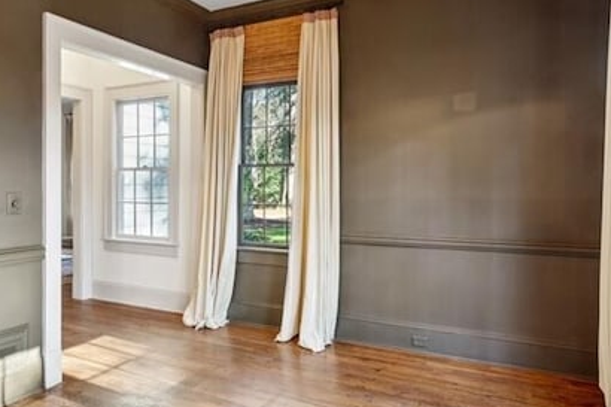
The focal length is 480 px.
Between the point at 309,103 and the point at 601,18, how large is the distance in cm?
212

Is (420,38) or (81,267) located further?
(81,267)

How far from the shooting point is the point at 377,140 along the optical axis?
13.1ft

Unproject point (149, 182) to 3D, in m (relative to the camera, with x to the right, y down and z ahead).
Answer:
(-1.80, -0.24, 5.39)

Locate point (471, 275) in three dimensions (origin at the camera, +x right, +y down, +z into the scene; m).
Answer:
(1.25, 0.54, 3.69)

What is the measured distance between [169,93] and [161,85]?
14 centimetres

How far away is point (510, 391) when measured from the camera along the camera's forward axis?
3169 mm

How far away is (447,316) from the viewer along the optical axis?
12.4 ft

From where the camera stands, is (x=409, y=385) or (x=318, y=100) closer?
(x=409, y=385)

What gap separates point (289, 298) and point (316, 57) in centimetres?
207

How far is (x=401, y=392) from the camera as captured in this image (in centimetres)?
312

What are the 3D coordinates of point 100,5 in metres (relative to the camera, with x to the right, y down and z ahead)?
(-1.52, -1.47, 3.43)

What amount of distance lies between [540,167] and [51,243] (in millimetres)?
3391

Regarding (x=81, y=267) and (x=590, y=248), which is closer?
(x=590, y=248)

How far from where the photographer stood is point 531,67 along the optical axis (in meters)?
3.48

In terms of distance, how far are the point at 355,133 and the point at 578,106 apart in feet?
5.26

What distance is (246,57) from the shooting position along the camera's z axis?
4.46 meters

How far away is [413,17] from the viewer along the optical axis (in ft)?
12.6

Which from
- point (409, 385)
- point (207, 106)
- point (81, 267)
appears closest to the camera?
point (409, 385)

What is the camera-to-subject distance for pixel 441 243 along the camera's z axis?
12.4ft

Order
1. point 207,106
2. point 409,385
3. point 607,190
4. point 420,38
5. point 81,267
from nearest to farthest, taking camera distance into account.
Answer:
1. point 607,190
2. point 409,385
3. point 420,38
4. point 207,106
5. point 81,267

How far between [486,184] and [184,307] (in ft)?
10.4

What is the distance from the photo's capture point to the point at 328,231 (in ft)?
13.1
